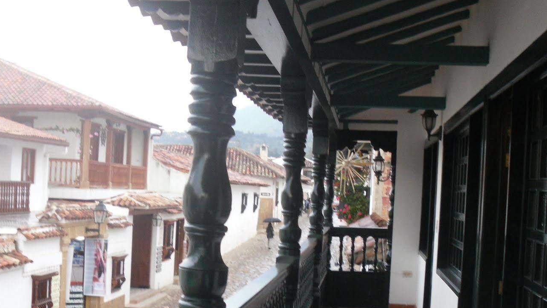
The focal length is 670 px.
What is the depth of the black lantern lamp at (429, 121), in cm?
680.9
